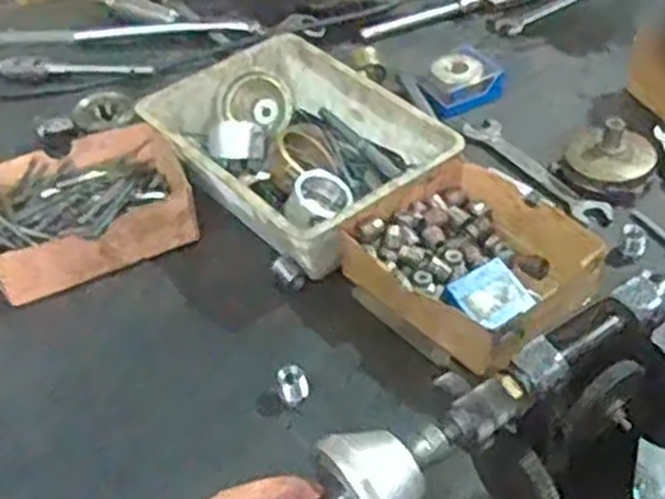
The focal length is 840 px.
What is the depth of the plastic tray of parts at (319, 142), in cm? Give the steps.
Edge pixels: (163, 88), (335, 271)
True size ≈ 21.5 cm
Size in the image = √((335 - 163)² + (271 - 88)²) = 251 px
Depth = focal length · true size / size in the image = 840 · 21.5 / 251 = 72.0 cm
